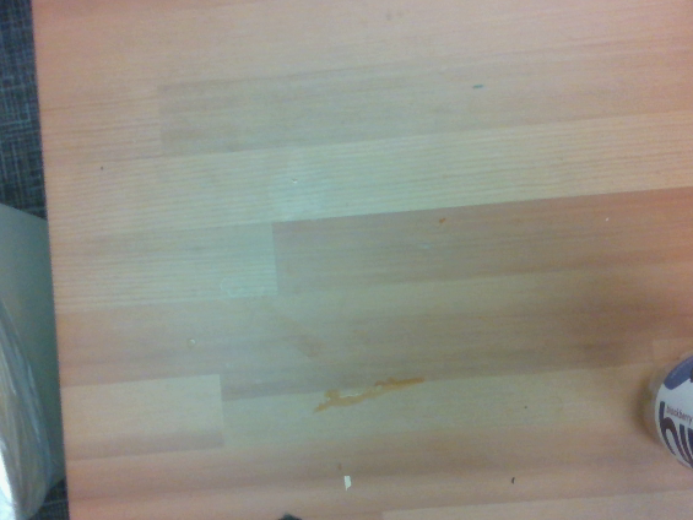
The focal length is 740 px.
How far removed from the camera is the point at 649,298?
442 millimetres

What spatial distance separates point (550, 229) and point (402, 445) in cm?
15.5

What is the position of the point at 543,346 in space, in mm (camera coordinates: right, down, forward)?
(116, 51, 441)

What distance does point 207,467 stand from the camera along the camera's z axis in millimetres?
440

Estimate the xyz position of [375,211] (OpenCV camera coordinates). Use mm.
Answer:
(18, -29, 446)

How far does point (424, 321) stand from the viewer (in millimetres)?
443

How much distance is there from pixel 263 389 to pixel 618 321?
21.3cm

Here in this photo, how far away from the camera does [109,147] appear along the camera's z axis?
1.480 feet

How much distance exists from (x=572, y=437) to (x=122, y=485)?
0.872ft

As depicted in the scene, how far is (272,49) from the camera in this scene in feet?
1.482

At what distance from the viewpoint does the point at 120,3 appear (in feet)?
1.490

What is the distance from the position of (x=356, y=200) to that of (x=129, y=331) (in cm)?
15.7

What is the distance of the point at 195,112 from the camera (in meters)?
0.451

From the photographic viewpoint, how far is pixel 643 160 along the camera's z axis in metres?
0.444

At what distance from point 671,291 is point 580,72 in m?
0.140

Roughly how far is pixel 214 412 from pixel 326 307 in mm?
92

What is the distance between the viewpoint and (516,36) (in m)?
0.449

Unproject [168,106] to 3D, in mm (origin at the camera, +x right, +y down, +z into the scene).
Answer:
(-108, -93, 451)
